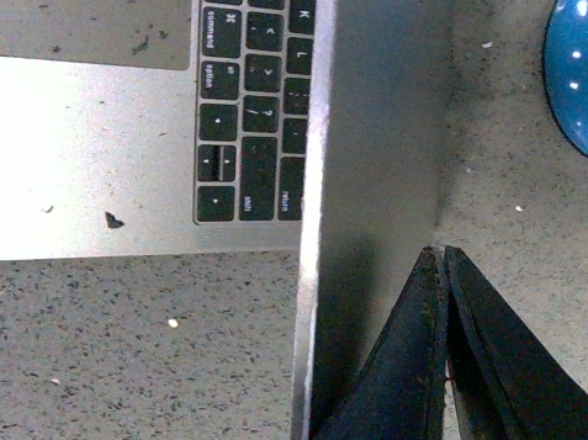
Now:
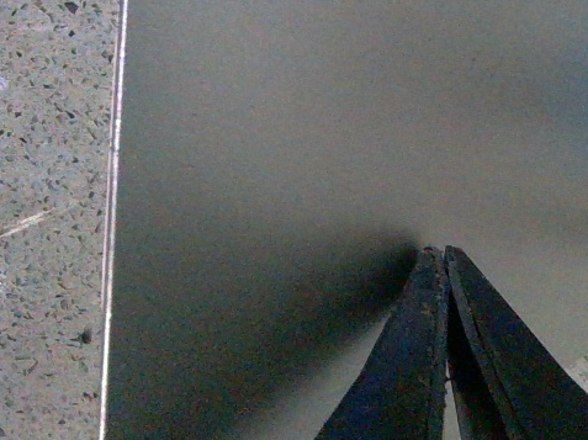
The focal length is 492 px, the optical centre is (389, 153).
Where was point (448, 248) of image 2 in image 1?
on the gripper
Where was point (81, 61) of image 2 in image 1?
out of view
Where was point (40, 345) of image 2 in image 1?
out of view
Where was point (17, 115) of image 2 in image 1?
out of view
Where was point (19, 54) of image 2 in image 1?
out of view
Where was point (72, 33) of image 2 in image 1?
out of view
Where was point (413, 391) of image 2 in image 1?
on the gripper
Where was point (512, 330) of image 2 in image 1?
on the gripper
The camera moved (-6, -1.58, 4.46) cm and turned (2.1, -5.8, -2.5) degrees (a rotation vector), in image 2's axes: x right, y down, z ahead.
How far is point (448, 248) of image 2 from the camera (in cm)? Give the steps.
Match in image 1: it moves with the camera, so can't triangulate
Depth by eye ≈ 9.3 cm
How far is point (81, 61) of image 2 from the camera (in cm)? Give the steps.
Match in image 1: out of view, so can't triangulate
Depth by eye ≈ 16.1 cm
